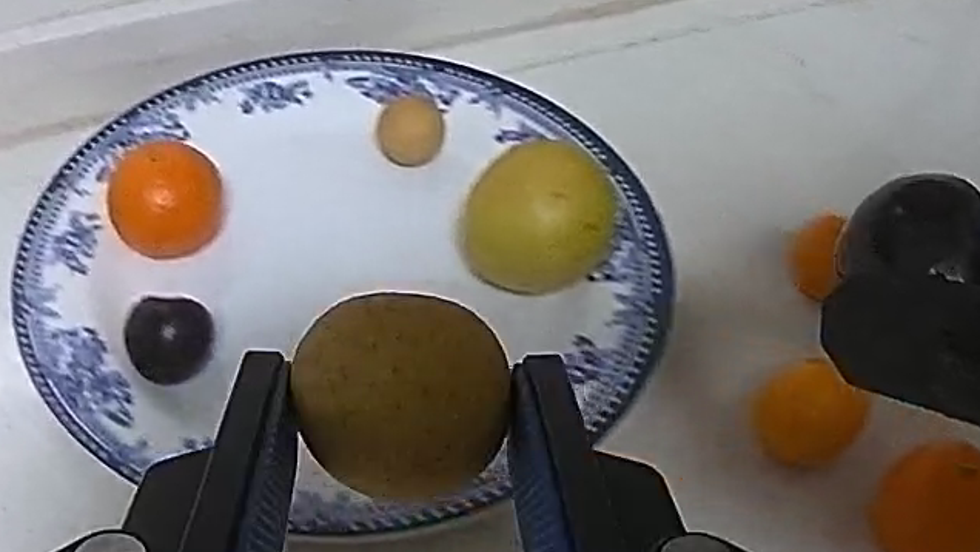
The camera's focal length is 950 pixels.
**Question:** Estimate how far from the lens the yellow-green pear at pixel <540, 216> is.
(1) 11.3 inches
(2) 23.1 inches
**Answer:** 1

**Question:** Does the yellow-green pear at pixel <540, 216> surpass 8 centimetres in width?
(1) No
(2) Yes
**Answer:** 1

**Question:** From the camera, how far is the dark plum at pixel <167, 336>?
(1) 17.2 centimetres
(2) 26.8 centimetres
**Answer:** 2

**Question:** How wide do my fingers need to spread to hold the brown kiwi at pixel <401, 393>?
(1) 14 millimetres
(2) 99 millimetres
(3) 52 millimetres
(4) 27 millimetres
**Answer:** 4

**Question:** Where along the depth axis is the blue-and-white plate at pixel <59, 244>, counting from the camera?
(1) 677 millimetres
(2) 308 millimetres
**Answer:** 2

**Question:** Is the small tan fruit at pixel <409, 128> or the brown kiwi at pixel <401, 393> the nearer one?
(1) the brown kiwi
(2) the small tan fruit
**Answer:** 1

